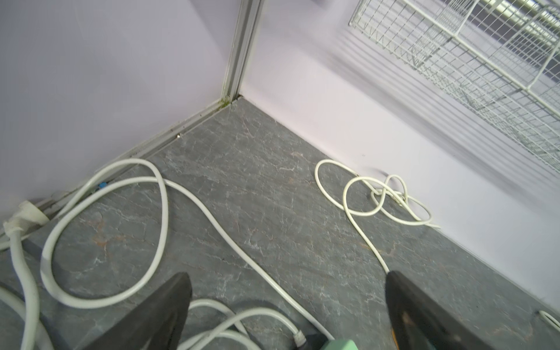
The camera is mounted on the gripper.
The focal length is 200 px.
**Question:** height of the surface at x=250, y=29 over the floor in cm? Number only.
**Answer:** 14.4

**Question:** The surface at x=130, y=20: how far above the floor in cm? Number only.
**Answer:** 15.4

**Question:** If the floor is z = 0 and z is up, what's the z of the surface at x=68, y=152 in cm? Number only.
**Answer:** 1.7

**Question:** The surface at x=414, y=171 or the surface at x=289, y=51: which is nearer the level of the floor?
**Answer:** surface at x=414, y=171

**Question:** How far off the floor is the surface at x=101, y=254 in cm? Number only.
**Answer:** 0.0

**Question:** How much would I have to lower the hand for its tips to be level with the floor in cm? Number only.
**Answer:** 19.8

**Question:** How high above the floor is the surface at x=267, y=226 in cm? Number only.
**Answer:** 0.0

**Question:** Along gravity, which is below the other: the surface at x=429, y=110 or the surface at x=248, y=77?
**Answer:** surface at x=248, y=77

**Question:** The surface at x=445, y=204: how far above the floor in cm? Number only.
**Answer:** 5.8

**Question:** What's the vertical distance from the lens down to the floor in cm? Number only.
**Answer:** 29.3

